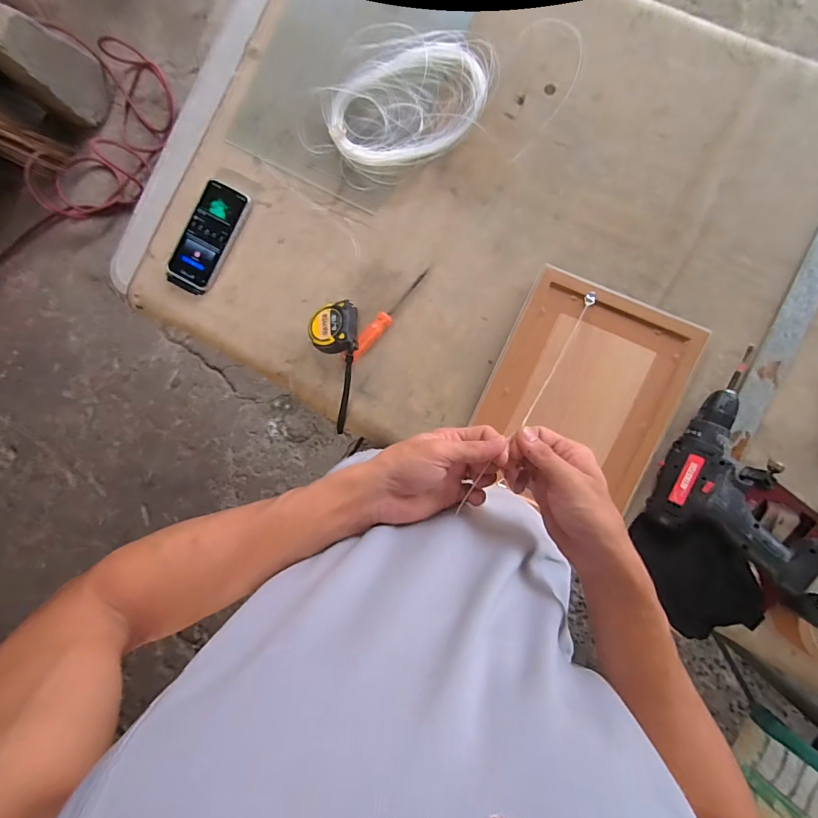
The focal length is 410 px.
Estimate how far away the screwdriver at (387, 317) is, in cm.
59.7
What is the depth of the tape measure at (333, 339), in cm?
60.5
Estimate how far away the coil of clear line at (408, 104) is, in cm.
59.1
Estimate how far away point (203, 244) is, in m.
0.625
